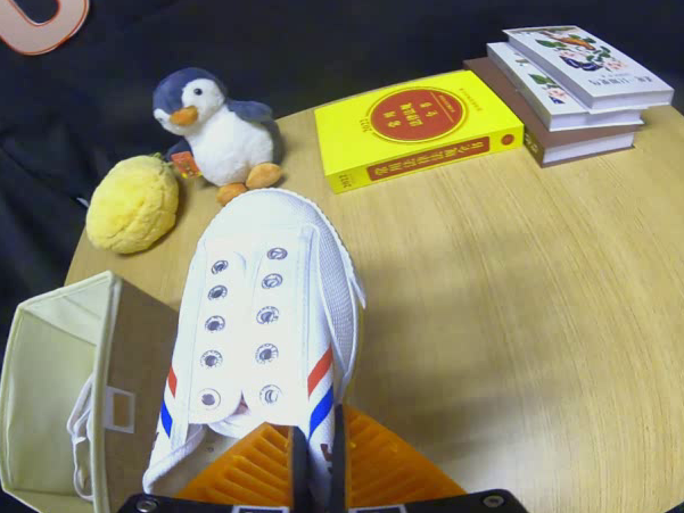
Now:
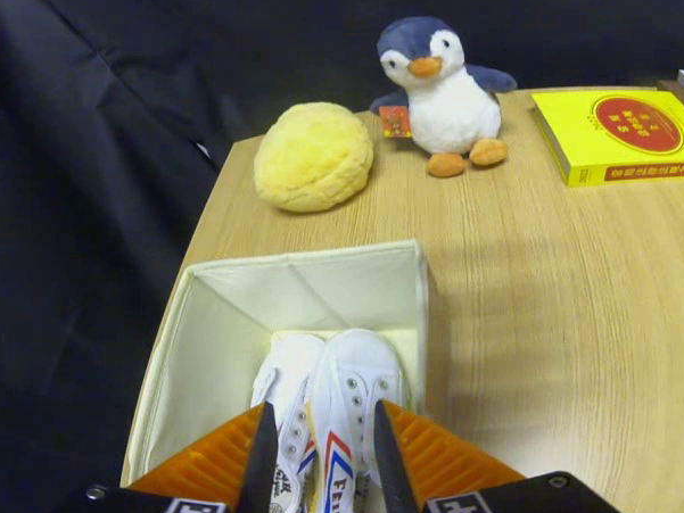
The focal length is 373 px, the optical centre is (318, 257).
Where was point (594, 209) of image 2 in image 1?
[358, 211]
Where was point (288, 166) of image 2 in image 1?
[102, 219]
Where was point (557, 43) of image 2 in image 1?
[354, 52]
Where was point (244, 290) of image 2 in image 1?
[57, 317]
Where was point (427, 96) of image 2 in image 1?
[197, 139]
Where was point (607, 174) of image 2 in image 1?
[370, 174]
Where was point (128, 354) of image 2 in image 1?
hidden
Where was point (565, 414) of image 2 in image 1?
hidden
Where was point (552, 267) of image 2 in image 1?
hidden
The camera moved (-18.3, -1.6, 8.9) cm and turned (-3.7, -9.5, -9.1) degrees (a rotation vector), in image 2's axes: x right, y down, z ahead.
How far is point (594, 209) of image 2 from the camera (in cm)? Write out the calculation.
In image 1: (358, 211)
Lens distortion: too large to triangulate
Depth by eye ≈ 34.2 cm
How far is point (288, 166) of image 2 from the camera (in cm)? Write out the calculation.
In image 1: (102, 219)
Lens distortion: too large to triangulate
Depth by eye ≈ 42.9 cm
